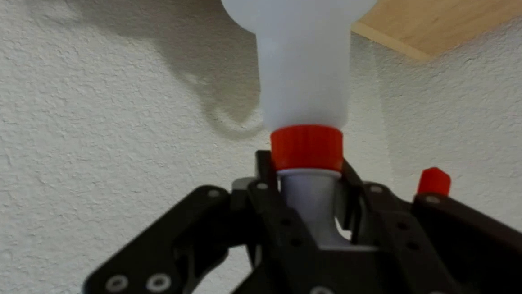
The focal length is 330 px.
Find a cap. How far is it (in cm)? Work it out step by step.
Position in the image: (306, 144)
Edge pixels: (271, 147), (342, 148)
Apparent span = sqrt((342 - 271)**2 + (148 - 147)**2) = 71 px
Physical span ~ 3.2 cm
Distance from the camera = focal length * physical span / apparent span = 330 * 3.2 / 71 = 14.9 cm
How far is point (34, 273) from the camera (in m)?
0.294
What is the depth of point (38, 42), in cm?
34.7
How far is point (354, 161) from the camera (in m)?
0.574
